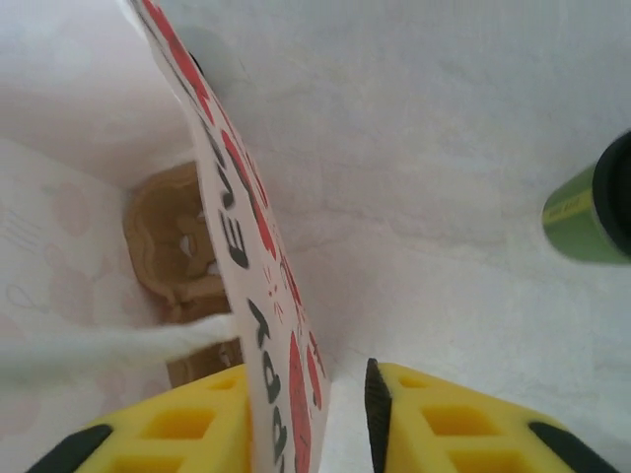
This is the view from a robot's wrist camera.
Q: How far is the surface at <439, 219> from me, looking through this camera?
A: 12.9 inches
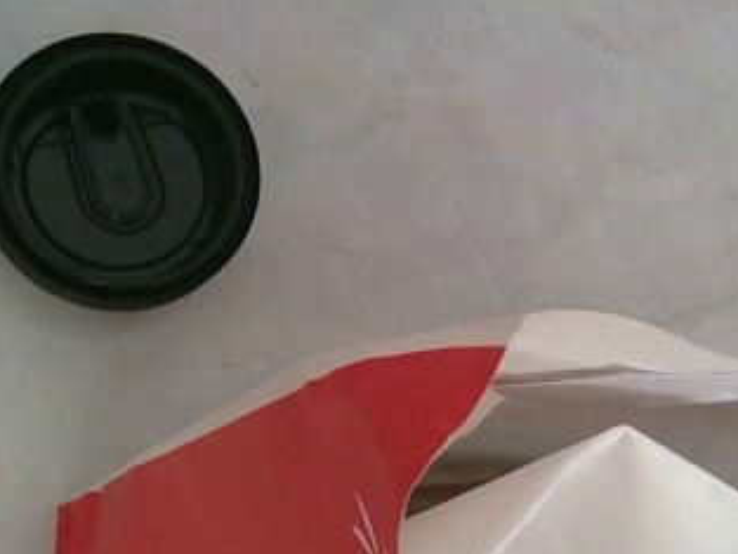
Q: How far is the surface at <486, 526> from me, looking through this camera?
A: 4.4 inches
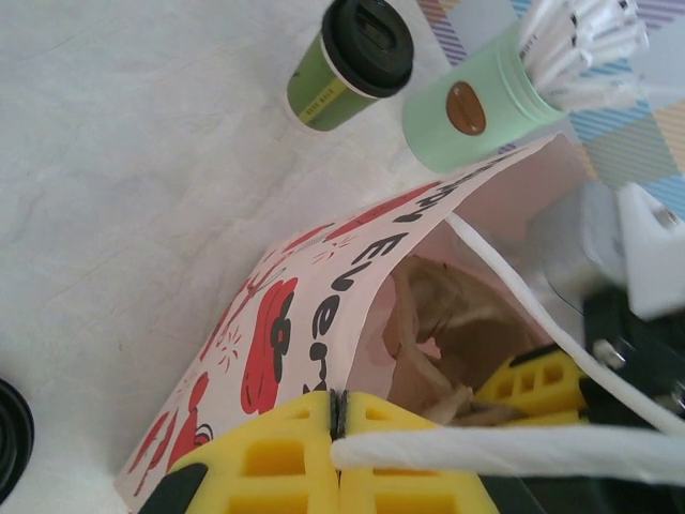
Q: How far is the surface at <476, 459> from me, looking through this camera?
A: 2.5 inches
